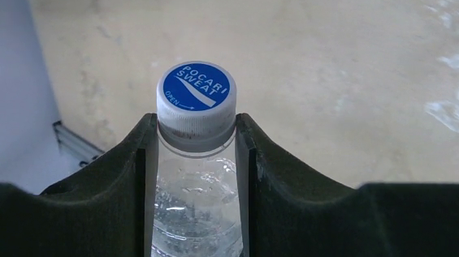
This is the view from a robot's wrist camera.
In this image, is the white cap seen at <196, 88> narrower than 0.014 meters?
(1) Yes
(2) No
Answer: (2)
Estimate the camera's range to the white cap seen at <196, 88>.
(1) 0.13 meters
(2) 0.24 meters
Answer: (1)
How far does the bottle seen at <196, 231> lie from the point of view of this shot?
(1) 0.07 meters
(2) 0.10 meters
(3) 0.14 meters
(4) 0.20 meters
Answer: (3)
